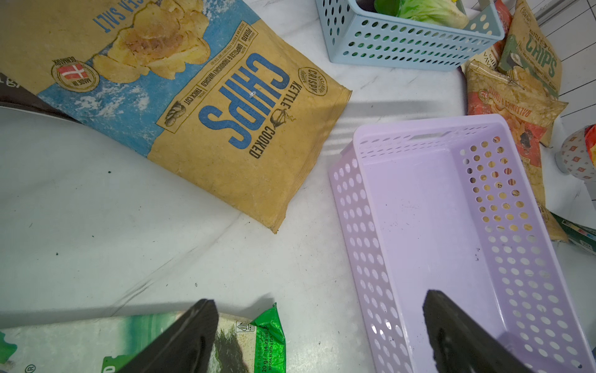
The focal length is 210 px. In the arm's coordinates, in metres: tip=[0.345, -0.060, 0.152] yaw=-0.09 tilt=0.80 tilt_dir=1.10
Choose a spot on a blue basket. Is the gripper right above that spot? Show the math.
Blue basket: pixel (367, 38)
Going straight down, the gripper lands at: (261, 272)
Error right in the picture ≈ 0.111 m
Error up in the picture ≈ 0.265 m
Picture right, in the arm's axes = (cos(yaw), sin(yaw)) = (cos(-0.09), sin(-0.09)) = (0.996, -0.090)
Picture up, in the arm's axes = (-sin(yaw), cos(yaw)) = (0.090, 0.996)
Move = error right × picture right + error up × picture up = 0.111 × (0.996, -0.090) + 0.265 × (0.090, 0.996) = (0.134, 0.254) m
Target = tip + move = (0.345, -0.060) + (0.134, 0.254) = (0.479, 0.194) m
Distance to move = √(0.134² + 0.254²) = 0.287 m
Lined up (within 0.02 m)? 0.287 ≥ 0.02, so no
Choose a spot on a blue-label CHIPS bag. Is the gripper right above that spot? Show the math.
Blue-label CHIPS bag: pixel (178, 75)
Going straight down, the gripper lands at: (261, 272)
Error right in the picture ≈ -0.094 m
Error up in the picture ≈ 0.178 m
Picture right, in the arm's axes = (cos(yaw), sin(yaw)) = (cos(-0.09), sin(-0.09)) = (0.996, -0.090)
Picture up, in the arm's axes = (-sin(yaw), cos(yaw)) = (0.090, 0.996)
Move = error right × picture right + error up × picture up = -0.094 × (0.996, -0.090) + 0.178 × (0.090, 0.996) = (-0.078, 0.186) m
Target = tip + move = (0.345, -0.060) + (-0.078, 0.186) = (0.267, 0.126) m
Distance to move = √((-0.078)² + 0.186²) = 0.202 m
Lined up (within 0.02 m)? 0.202 ≥ 0.02, so no
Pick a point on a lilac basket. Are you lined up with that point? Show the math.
Lilac basket: pixel (444, 226)
Going straight down, the gripper lands at: (261, 272)
Error right in the picture ≈ 0.255 m
Error up in the picture ≈ 0.050 m
Picture right, in the arm's axes = (cos(yaw), sin(yaw)) = (cos(-0.09), sin(-0.09)) = (0.996, -0.090)
Picture up, in the arm's axes = (-sin(yaw), cos(yaw)) = (0.090, 0.996)
Move = error right × picture right + error up × picture up = 0.255 × (0.996, -0.090) + 0.050 × (0.090, 0.996) = (0.258, 0.027) m
Target = tip + move = (0.345, -0.060) + (0.258, 0.027) = (0.603, -0.033) m
Distance to move = √(0.258² + 0.027²) = 0.259 m
Lined up (within 0.02 m)? 0.259 ≥ 0.02, so no
